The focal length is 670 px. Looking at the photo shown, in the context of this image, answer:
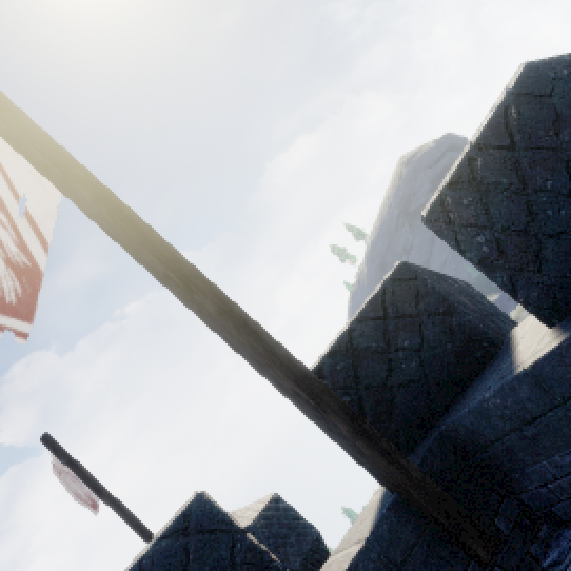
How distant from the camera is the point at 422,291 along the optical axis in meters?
4.94

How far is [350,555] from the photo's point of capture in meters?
4.43

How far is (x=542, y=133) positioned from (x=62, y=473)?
50.9ft

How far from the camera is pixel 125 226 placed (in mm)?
4867

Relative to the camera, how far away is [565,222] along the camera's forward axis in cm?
308

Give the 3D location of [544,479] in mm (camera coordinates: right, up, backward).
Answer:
(1665, -1212, -4232)

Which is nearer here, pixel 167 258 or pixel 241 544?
pixel 241 544

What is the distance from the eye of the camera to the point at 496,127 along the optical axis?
9.82ft

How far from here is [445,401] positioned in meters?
5.00

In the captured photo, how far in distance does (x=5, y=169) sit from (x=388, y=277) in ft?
9.94

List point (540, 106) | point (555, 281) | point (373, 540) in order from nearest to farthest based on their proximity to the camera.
1. point (540, 106)
2. point (555, 281)
3. point (373, 540)

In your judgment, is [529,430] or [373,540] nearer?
[529,430]

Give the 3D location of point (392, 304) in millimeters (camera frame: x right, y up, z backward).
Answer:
(835, -122, -5031)

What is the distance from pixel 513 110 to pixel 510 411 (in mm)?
1925

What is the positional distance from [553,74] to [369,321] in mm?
2753

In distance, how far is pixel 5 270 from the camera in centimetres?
641

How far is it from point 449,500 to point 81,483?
41.8 ft

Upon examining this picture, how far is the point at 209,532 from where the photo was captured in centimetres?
453

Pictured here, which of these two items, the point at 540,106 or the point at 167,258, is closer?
the point at 540,106

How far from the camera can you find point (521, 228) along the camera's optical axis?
10.9ft

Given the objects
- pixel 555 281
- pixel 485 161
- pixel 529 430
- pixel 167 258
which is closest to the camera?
pixel 485 161

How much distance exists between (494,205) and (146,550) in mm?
2903

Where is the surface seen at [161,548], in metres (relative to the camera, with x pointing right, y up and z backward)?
(-0.67, -1.52, -4.45)
